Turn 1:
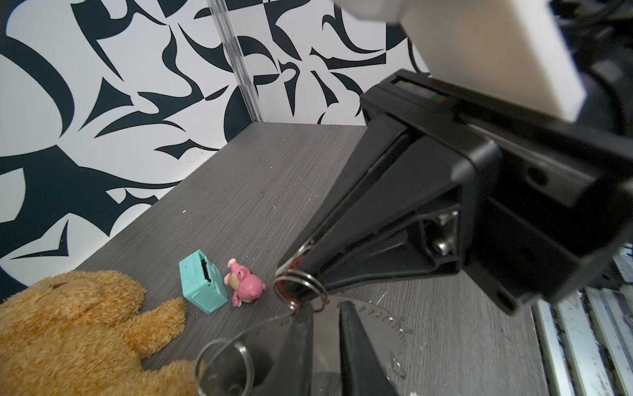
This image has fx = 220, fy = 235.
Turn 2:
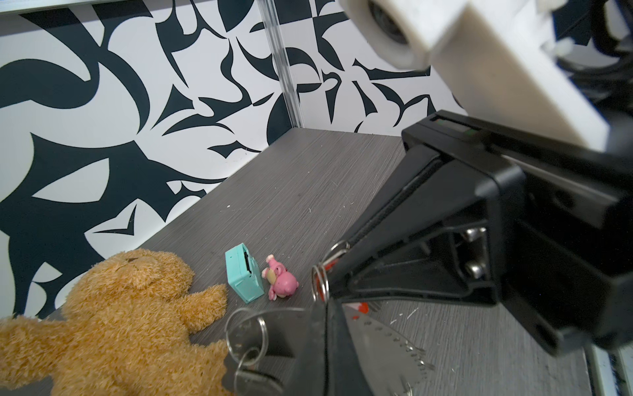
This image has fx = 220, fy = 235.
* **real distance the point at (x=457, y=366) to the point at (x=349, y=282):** 23.1 centimetres
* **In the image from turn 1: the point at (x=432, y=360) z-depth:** 23.1 centimetres
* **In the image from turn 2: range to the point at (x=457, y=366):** 23.6 centimetres
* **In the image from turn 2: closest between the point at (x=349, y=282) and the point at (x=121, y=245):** the point at (x=349, y=282)
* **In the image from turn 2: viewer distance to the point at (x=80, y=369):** 21.7 centimetres
